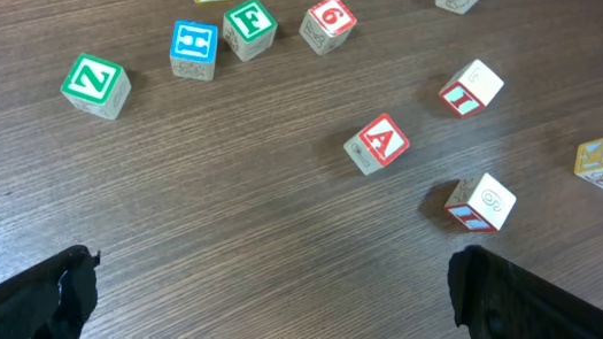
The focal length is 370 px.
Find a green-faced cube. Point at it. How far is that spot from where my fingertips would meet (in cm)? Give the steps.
Where the fingertips would meet: pixel (276, 264), depth ~ 9.5 cm
Green-faced cube: pixel (249, 23), depth ~ 27.5 cm
Forward = object depth - fingertip depth = 27.5 - 9.5 = 18.0 cm
Right of the fingertips ~ -2.1 cm
Down from the fingertips ~ -11.4 cm
Straight-line distance = sqrt(forward**2 + right**2 + down**2) = sqrt(18.0**2 + (-2.1)**2 + (-11.4)**2) = 21.4 cm
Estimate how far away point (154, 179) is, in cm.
26.0
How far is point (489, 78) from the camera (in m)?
0.29
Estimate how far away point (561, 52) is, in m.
0.36
